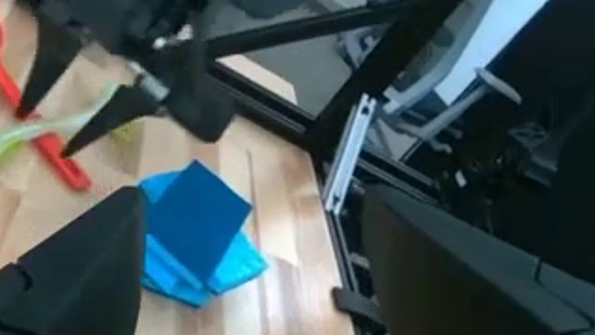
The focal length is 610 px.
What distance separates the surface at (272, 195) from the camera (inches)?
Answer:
25.9 in
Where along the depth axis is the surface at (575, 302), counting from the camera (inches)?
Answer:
2.8 in
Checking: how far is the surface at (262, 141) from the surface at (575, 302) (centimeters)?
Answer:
67.1 cm
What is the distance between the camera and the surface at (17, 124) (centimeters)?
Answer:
47.5 cm
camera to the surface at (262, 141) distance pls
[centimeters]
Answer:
73.7 cm
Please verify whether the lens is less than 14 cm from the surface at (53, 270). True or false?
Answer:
True
